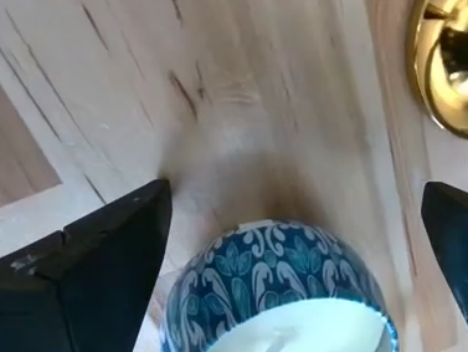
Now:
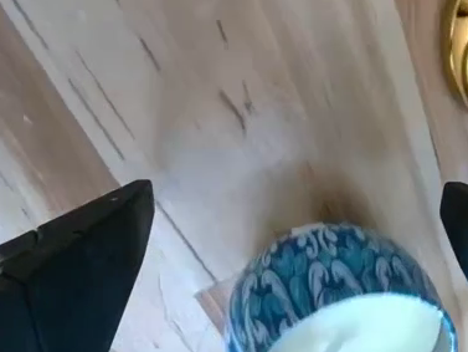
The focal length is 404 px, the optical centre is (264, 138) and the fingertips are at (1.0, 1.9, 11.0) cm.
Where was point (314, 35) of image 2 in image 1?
[278, 22]
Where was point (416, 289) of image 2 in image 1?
[362, 293]
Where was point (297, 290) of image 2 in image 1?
[238, 291]
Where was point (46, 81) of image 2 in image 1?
out of view
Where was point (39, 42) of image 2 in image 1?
out of view
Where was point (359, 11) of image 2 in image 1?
out of view
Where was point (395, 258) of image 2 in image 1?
[343, 261]
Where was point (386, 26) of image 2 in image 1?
[351, 18]
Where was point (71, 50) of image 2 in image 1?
[1, 11]
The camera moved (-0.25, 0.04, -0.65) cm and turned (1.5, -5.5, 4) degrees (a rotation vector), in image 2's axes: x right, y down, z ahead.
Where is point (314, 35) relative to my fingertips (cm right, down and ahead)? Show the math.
Match in image 1: (278, 22)
Lens distortion: small
Corrected for the turn = (278, 22) rotated by (-1.5, 5.5, -4) degrees = (309, 31)
Disparity in x = 309 - 314 = -5 px, too small to triangulate
Estimated depth ≈ 10.4 cm
Right of the camera = (x - centre x) * depth / focal length = (314 - 264) * 10.4 / 404 = 1.3 cm
Down from the camera = (y - centre y) * depth / focal length = (35 - 138) * 10.4 / 404 = -2.7 cm
From the fingertips = (right, down, depth) - fingertips = (1.3, -2.7, 10.4) - (1.0, 1.9, 11.0) = (0.3, -4.6, -0.6) cm
Between the fingers? no
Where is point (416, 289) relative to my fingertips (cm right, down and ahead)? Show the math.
Match in image 1: (362, 293)
Lens distortion: small
Corrected for the turn = (362, 293) rotated by (-1.5, 5.5, -4) degrees = (417, 301)
Disparity in y = 301 - 289 = 12 px
Pixels from centre = 301 - 138 = 163 px
Depth = (focal length * move down - pixels from centre * move ahead) / disparity = (404 * 0.04 - 163 * (-0.65)) / 12 = (16.16 - (-105.95)) / 12 = 122.11 / 12 = 10.2 cm
Right of the camera = (x - centre x) * depth / focal length = (416 - 264) * 10.2 / 404 = 3.8 cm
Down from the camera = (y - centre y) * depth / focal length = (289 - 138) * 10.2 / 404 = 3.8 cm
From the fingertips = (right, down, depth) - fingertips = (3.8, 3.8, 10.2) - (1.0, 1.9, 11.0) = (2.8, 1.9, -0.8) cm
Between the fingers? maybe
